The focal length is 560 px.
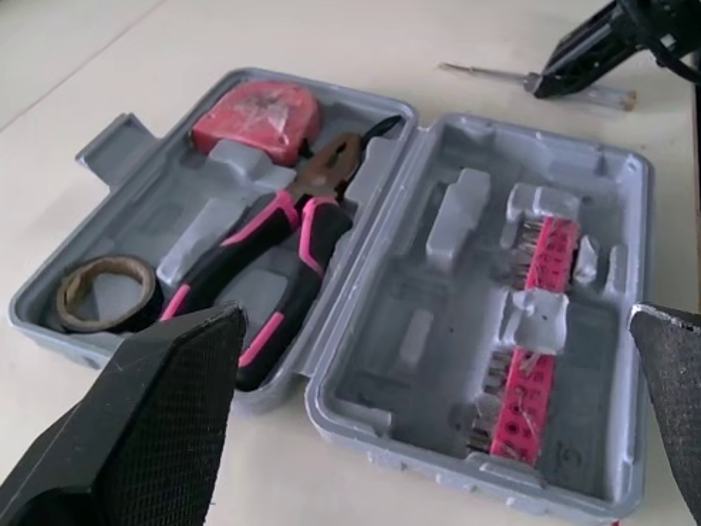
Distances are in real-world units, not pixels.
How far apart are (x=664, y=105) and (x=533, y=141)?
0.428ft

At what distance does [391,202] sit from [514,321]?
0.268ft

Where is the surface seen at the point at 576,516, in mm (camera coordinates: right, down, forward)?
(74, 83, 177)

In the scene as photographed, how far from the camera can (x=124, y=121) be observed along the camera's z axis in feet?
0.930

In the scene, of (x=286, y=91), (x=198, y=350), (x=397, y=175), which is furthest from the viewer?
(x=286, y=91)

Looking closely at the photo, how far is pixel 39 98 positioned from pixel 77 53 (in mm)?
54

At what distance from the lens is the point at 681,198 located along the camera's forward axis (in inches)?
11.83

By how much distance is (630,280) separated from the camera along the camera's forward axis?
23.7 cm

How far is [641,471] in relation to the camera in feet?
0.597

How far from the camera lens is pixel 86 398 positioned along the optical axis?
2.66 inches

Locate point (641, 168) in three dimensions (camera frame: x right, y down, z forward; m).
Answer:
(0.149, -0.049, 0.279)

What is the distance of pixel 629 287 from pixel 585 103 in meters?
0.171

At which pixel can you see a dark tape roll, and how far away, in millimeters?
(107, 290), 251 millimeters

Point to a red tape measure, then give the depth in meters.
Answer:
(262, 120), 0.309 meters

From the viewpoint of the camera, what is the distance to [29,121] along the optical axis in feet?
1.140

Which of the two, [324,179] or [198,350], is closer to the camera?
[198,350]

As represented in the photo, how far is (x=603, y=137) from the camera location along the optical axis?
336 mm

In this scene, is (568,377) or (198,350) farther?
(568,377)

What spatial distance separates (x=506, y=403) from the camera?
0.202m
